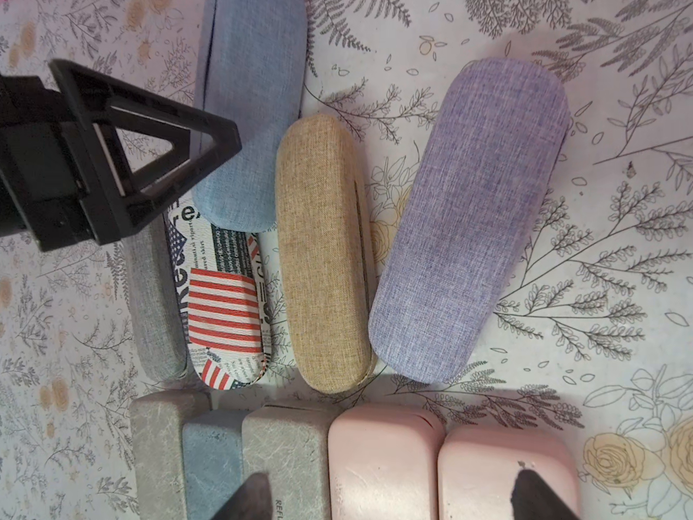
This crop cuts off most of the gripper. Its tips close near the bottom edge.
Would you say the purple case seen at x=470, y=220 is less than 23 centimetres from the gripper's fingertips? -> Yes.
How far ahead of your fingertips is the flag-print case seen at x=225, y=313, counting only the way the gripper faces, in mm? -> Roughly 159 millimetres.
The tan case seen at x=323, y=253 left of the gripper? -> Yes.
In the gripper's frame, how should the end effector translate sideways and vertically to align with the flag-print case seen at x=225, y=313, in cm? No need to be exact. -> You'd move 12 centimetres to the left and 4 centimetres down.
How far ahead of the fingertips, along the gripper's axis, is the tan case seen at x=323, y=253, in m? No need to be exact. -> 0.14 metres ahead.
